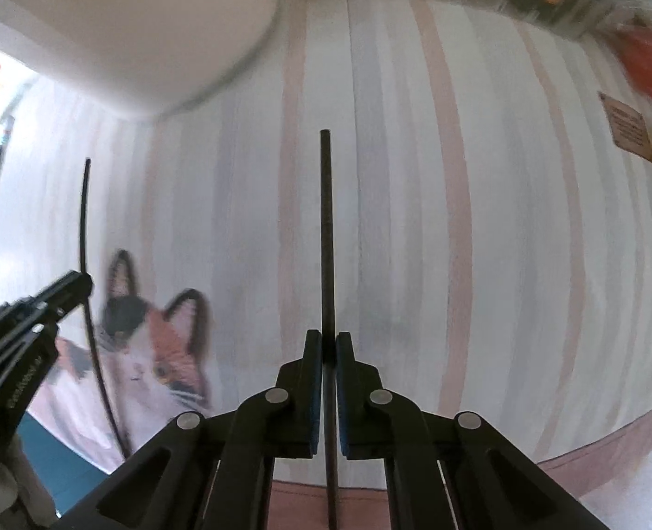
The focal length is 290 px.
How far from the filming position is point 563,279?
0.405ft

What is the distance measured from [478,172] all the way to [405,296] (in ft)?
0.254

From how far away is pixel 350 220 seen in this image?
143 mm

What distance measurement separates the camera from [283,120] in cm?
14.8

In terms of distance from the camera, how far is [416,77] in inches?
5.35

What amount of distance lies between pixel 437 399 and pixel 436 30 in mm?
231

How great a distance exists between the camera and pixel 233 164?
153 mm

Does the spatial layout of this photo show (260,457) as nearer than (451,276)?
Yes

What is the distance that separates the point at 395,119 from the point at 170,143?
14.3 centimetres

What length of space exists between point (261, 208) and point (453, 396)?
150 mm

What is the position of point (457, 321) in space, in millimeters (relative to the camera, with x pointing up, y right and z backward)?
(-29, 69, -136)

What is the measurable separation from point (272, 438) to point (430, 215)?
12.1cm

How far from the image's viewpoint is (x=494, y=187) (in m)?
0.131

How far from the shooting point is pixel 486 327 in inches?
5.24

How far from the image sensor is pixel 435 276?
0.451 feet

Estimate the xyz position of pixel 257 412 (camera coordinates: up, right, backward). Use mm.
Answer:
(-40, -19, -70)

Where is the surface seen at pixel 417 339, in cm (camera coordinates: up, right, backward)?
(-3.9, 4.7, -14.0)

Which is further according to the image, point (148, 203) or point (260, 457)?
point (148, 203)

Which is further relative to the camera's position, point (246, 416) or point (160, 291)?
point (160, 291)

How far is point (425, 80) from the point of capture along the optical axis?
0.135 m

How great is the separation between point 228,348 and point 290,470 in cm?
9.0
